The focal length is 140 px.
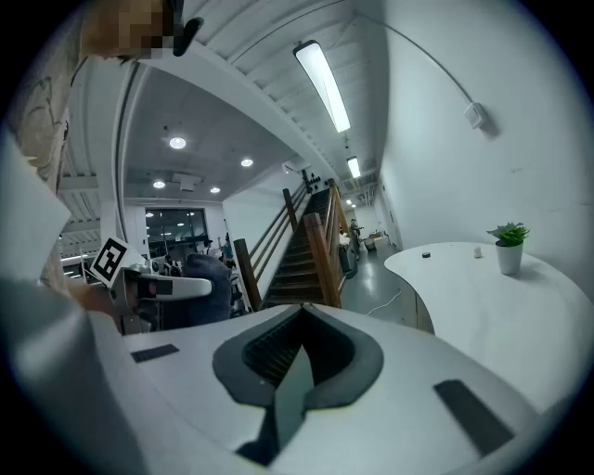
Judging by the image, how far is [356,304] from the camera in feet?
5.512

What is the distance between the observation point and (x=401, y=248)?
3148mm

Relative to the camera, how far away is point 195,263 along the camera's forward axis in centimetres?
18.3

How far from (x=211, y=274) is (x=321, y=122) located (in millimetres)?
2365

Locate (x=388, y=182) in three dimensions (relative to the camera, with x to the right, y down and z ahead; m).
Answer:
(1.854, -1.148, 2.662)

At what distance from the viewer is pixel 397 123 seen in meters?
1.108

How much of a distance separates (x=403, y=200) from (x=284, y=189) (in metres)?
2.952

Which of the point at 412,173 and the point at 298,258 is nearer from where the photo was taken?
the point at 412,173

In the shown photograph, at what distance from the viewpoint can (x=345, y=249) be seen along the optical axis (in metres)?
2.711

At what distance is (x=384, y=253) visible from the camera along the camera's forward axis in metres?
3.627

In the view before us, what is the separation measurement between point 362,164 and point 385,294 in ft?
10.615

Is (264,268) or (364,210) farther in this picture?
(364,210)

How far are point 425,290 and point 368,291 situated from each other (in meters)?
1.747

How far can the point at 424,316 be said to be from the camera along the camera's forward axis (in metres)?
0.549

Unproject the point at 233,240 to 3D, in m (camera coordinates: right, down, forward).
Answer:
(-1.136, 0.086, 2.196)

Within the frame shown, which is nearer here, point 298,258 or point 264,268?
point 264,268

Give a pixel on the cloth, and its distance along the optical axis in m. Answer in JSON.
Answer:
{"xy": [217, 295], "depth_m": 0.181}

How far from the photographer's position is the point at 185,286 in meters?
0.142
